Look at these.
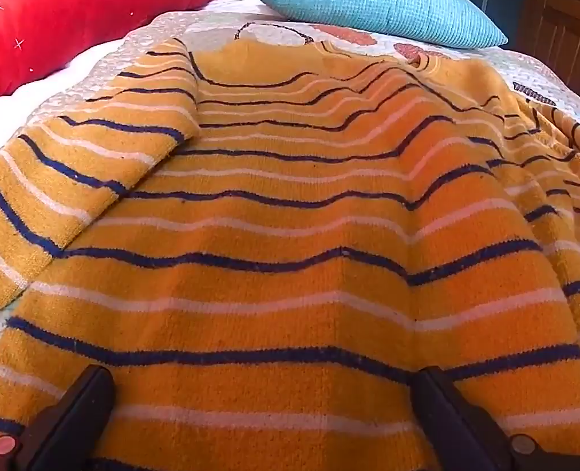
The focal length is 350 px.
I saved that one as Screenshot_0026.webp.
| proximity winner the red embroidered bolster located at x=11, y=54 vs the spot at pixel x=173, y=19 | The red embroidered bolster located at x=11, y=54 |
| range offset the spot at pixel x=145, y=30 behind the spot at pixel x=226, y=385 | 37.3 cm |
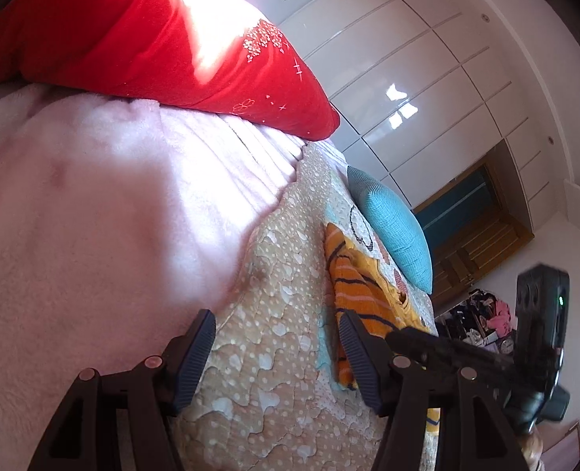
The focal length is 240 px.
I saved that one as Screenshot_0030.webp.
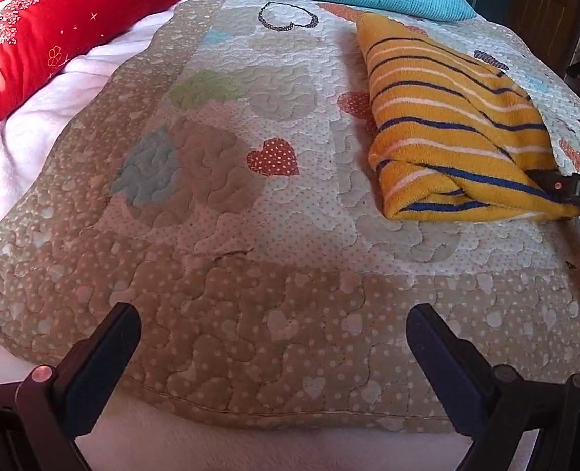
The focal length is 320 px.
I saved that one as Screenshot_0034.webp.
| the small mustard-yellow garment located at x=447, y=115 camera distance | 20.7 cm |
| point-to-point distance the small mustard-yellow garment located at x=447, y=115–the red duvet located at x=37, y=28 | 52.8 cm |
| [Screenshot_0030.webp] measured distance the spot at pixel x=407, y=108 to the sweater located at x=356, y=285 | 216.1 cm |
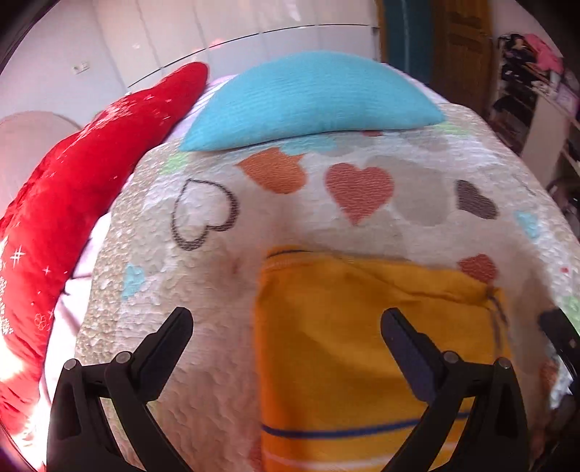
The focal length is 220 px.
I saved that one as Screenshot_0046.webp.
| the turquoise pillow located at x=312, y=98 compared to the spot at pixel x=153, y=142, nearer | The turquoise pillow located at x=312, y=98 |
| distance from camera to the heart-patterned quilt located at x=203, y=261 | 25.1 cm |
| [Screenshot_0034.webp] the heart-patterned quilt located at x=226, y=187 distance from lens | 22.5 cm |
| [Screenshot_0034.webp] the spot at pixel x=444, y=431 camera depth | 13.1 cm |
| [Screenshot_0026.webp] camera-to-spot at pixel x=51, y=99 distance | 26.3 cm |
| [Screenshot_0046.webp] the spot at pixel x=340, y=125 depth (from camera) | 30.6 cm |
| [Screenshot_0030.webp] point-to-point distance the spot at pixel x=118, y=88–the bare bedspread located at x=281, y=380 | 26.5 cm |
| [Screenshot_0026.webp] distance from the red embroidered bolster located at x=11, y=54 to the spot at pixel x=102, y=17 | 19.4 cm |
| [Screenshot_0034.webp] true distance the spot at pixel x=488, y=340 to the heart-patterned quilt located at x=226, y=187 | 20.7 cm |
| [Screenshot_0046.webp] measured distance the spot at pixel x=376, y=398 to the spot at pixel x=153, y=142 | 66.2 cm |
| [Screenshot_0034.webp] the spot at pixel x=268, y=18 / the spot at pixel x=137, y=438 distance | 57.0 cm |
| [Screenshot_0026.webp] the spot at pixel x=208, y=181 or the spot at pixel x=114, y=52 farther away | The spot at pixel x=114, y=52 |
